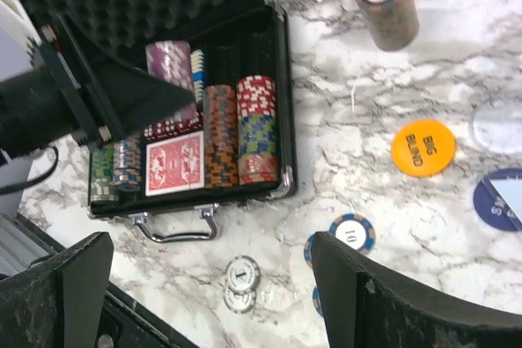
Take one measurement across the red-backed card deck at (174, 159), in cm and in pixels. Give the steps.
True size ≈ 6.5 cm
Edge pixels: (174, 137), (174, 192)
Apparent size = 192 − 137 = 55 px
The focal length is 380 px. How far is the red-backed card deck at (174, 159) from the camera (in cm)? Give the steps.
Distance from the camera = focal length × true size ÷ apparent size = 380 × 6.5 ÷ 55 = 44.9 cm
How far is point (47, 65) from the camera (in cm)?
26.8
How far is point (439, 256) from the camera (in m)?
0.304
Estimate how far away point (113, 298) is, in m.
0.515
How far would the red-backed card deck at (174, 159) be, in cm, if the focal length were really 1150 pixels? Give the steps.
Distance from the camera = focal length × true size ÷ apparent size = 1150 × 6.5 ÷ 55 = 135.9 cm
